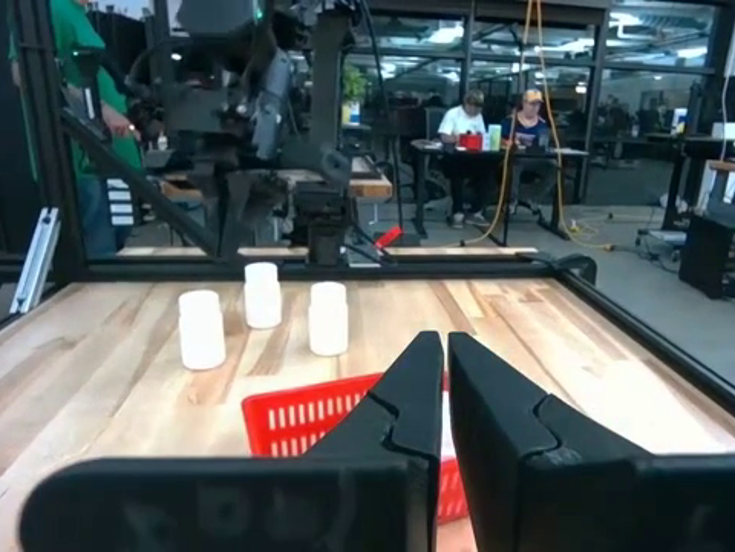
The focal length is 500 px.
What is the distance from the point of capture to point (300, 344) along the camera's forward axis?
55.1 centimetres

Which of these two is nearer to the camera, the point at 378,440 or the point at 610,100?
the point at 378,440

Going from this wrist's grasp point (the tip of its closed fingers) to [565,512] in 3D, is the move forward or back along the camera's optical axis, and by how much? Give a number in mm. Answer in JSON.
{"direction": "back", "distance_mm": 59}

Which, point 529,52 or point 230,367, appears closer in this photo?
point 230,367

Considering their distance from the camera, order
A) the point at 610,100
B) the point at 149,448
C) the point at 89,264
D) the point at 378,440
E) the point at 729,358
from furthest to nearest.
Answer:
1. the point at 610,100
2. the point at 729,358
3. the point at 89,264
4. the point at 149,448
5. the point at 378,440

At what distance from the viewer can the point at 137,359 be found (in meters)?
0.52

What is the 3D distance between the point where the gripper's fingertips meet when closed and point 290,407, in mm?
264

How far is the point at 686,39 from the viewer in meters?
4.09

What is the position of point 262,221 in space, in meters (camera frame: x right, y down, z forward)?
(-0.096, -0.050, 0.471)

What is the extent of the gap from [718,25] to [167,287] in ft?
16.95

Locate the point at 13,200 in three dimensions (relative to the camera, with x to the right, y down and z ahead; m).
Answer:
(-1.902, -0.409, 2.827)

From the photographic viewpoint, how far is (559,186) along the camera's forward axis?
13.284ft

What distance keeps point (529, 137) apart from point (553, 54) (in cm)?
87.8

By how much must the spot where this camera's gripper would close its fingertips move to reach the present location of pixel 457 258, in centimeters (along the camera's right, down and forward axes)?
(12.9, -4.8, 70.8)

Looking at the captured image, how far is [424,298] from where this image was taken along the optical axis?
2.249 ft

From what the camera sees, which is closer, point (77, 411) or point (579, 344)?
point (77, 411)

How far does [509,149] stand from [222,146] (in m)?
3.47

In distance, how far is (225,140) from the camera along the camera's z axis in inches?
17.13

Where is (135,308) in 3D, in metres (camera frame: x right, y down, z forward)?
(-0.287, 0.041, 0.645)

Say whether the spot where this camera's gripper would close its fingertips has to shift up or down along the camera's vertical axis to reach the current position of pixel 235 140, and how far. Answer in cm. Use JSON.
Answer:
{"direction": "up", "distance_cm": 13.4}

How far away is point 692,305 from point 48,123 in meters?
3.10

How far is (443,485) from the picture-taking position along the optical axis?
12.07 inches

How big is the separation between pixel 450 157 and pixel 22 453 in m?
3.61

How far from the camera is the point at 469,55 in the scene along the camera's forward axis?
4192 millimetres

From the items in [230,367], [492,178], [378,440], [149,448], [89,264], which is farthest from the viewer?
[492,178]

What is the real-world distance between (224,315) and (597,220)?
175.60 inches

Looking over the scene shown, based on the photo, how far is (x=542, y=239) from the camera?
3.73m
